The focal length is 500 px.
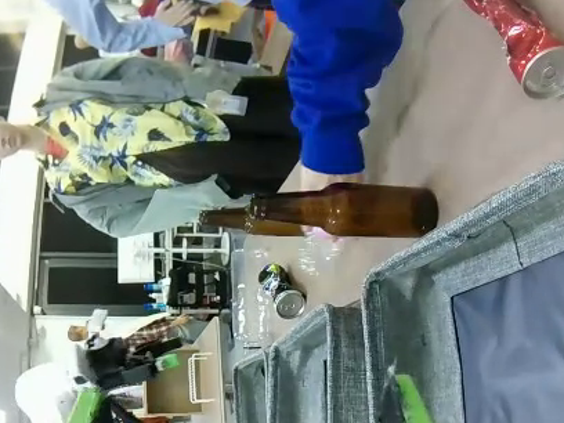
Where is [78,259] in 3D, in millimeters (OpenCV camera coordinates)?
(-2349, 528, 5426)

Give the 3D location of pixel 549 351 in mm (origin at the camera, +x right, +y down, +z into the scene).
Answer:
(209, 102, 338)

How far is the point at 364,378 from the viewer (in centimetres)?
50.4

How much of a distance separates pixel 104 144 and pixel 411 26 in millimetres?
1042

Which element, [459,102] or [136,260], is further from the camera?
[136,260]

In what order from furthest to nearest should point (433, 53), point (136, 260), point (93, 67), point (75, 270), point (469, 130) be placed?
point (75, 270)
point (136, 260)
point (93, 67)
point (433, 53)
point (469, 130)

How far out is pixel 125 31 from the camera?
127.6 centimetres

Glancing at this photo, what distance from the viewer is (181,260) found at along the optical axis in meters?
4.919

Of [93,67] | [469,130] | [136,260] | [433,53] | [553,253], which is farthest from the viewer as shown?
[136,260]

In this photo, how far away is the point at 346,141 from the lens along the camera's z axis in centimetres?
58.1

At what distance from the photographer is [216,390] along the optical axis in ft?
7.082

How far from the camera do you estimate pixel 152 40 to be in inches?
53.00

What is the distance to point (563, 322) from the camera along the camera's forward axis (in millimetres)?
328

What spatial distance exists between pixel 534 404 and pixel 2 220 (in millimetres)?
5639

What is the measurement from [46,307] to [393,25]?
5.631m

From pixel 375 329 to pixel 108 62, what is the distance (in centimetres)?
125.3

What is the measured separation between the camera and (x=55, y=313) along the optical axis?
5216 mm

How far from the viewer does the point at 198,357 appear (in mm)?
2507

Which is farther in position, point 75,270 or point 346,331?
point 75,270

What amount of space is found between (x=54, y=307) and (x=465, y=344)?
18.514 feet

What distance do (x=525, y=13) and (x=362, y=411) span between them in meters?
0.405

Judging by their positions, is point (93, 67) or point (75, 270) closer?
point (93, 67)

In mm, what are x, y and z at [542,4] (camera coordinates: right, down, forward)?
(218, -174, 355)
